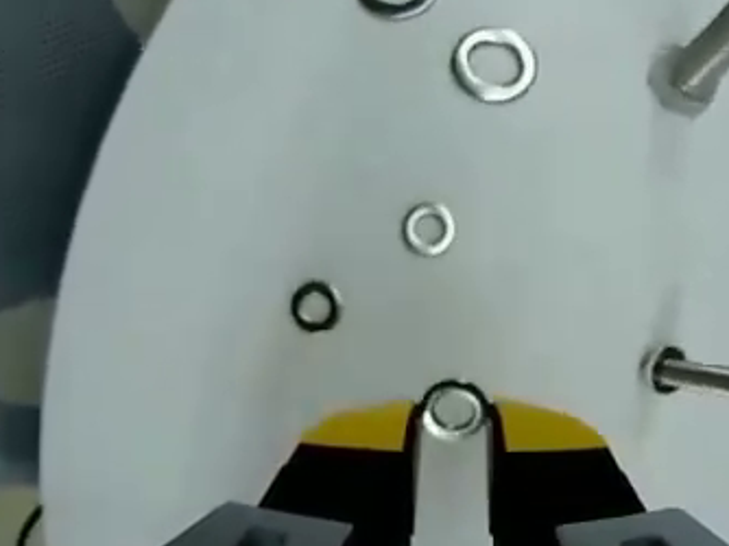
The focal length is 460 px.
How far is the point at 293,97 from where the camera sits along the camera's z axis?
178 millimetres

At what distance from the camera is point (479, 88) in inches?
6.59

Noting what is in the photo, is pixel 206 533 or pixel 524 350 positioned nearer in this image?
pixel 206 533

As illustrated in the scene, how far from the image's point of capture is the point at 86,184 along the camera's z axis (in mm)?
191

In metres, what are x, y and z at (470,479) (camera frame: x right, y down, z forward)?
(0.036, 0.078, 0.157)

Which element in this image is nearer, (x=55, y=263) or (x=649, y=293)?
(x=649, y=293)

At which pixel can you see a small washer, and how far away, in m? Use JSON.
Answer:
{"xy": [435, 416], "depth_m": 0.122}

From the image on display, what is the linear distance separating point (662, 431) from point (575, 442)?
98mm

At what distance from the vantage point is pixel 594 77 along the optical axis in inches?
6.42

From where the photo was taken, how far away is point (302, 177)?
17.4cm

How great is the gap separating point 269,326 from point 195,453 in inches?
2.53

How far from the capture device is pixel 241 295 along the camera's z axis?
0.173 metres

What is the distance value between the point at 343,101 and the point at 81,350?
0.161 meters

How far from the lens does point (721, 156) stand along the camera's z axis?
15.3 centimetres

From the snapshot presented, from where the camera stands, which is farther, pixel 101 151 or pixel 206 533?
pixel 101 151

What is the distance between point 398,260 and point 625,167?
9.8 centimetres

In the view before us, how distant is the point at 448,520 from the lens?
0.514 feet

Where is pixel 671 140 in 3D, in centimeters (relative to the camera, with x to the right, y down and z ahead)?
(12.7, -5.2, 15.7)
